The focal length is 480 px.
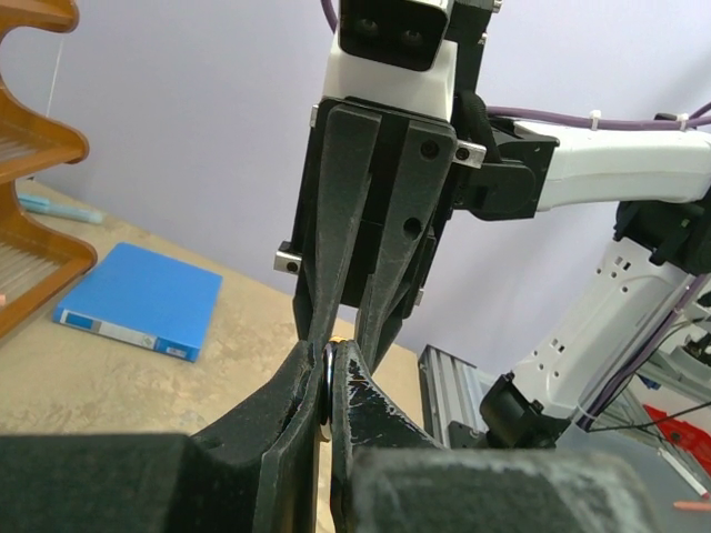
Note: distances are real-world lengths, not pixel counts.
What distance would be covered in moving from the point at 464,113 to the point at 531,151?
6.2 cm

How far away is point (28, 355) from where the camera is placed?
1.526 ft

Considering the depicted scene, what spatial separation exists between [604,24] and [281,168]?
1.688ft

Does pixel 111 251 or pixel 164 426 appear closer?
pixel 164 426

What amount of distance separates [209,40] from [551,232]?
60.4cm

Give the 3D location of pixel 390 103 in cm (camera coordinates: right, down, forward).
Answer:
(1.5, -7.1, 21.0)

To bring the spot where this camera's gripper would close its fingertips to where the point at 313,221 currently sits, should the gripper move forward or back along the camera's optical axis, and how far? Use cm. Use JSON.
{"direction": "forward", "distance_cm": 7.1}

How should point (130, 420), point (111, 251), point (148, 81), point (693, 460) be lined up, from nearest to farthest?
1. point (130, 420)
2. point (111, 251)
3. point (148, 81)
4. point (693, 460)

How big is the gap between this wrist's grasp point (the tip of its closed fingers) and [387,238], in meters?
0.067

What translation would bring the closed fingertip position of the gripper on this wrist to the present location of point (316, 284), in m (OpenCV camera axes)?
(-0.008, -0.019, 0.051)

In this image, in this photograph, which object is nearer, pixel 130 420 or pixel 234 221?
pixel 130 420

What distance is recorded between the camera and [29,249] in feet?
1.951

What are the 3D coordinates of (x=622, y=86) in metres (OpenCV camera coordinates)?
(0.395, -0.267, 0.704)

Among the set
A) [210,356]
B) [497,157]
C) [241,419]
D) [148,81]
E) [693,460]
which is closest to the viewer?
[241,419]

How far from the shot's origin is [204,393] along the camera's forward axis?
52.6 centimetres

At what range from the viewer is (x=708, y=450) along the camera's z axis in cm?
272.1

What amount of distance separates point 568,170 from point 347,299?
0.215m

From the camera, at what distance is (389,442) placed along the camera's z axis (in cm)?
7.8

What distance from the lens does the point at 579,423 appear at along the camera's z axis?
843 millimetres

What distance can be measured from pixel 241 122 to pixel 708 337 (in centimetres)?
127.9

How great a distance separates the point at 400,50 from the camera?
195 millimetres

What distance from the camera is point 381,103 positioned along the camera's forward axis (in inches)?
8.29

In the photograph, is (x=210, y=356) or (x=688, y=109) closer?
(x=210, y=356)

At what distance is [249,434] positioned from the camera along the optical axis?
0.075 metres

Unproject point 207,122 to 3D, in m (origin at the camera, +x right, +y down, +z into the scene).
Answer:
(-0.231, -0.223, 0.742)

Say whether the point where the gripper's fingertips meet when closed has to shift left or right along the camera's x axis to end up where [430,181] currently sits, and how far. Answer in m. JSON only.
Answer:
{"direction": "right", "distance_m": 0.039}

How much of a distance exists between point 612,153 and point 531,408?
0.288 m
